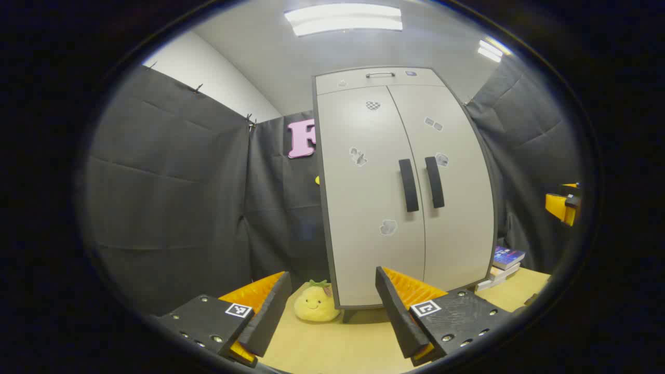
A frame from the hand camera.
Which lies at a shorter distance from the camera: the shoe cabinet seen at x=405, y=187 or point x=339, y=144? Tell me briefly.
I'd say the shoe cabinet seen at x=405, y=187.
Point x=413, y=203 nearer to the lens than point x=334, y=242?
yep
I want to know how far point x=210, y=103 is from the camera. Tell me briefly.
Its depth is about 0.764 metres.
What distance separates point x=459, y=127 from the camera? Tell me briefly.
Looks like 0.377 metres.
